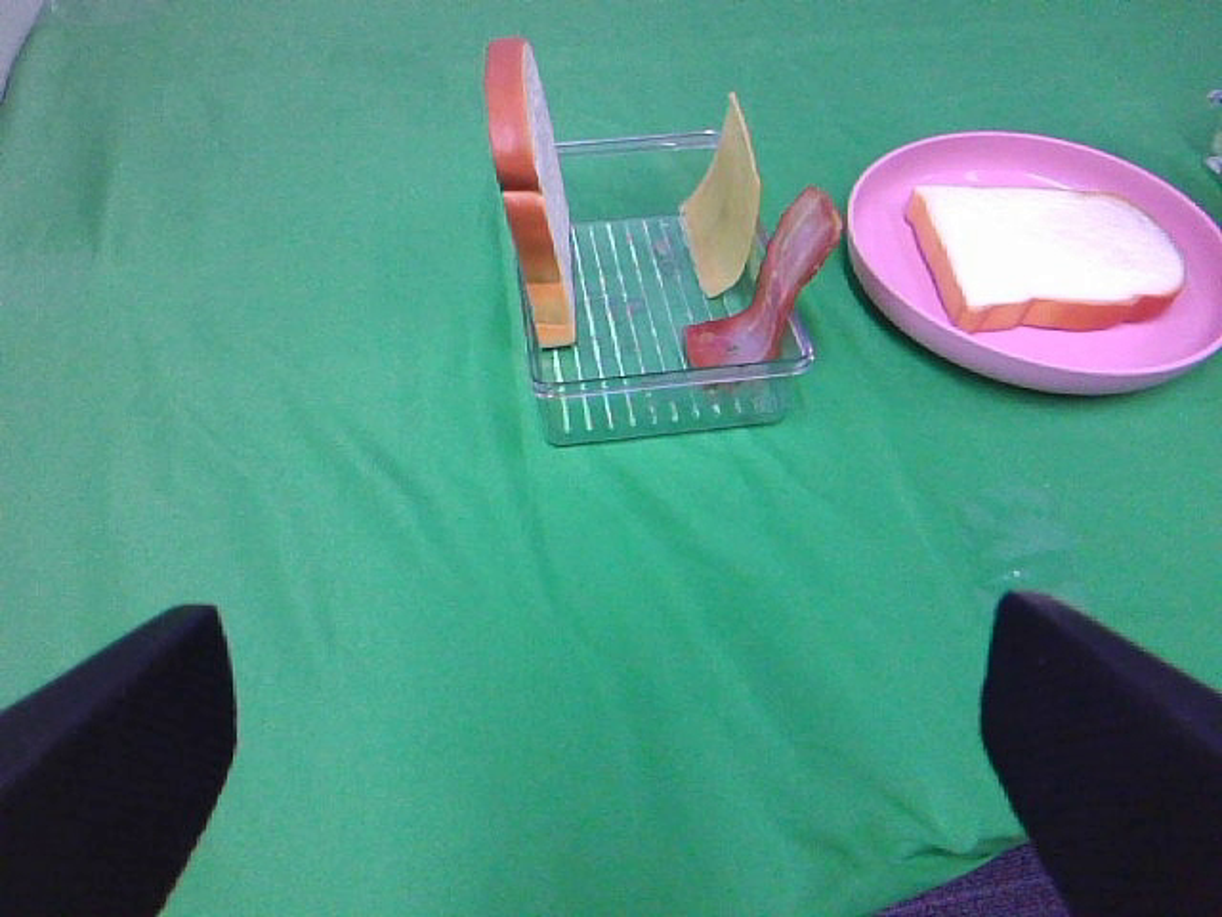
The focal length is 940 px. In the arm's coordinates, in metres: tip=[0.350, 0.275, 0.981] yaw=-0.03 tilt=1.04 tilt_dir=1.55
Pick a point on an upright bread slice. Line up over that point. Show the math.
Upright bread slice: pixel (526, 191)
Where the gripper would land: below the picture
Gap right in the picture ~ -0.035 m
Gap up in the picture ~ 0.301 m
Picture right, in the arm's axes = (cos(yaw), sin(yaw)) = (cos(-0.03), sin(-0.03)) = (1.000, -0.030)
Picture up, in the arm's axes = (-sin(yaw), cos(yaw)) = (0.030, 1.000)
Move = gap right * picture right + gap up * picture up = -0.035 * (1.000, -0.030) + 0.301 * (0.030, 1.000) = (-0.026, 0.302) m
New position = tip + move = (0.350, 0.275) + (-0.026, 0.302) = (0.324, 0.577) m
Length of the move = sqrt((-0.026)**2 + 0.302**2) = 0.303 m
Lined up to begin with (within 0.02 m)? 0.303 >= 0.02, so no
